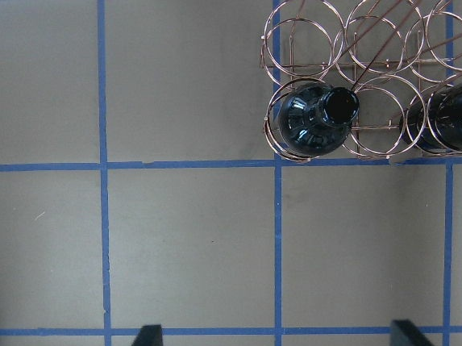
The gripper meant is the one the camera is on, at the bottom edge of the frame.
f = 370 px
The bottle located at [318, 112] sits 0.174 m from the gripper's fingertips.
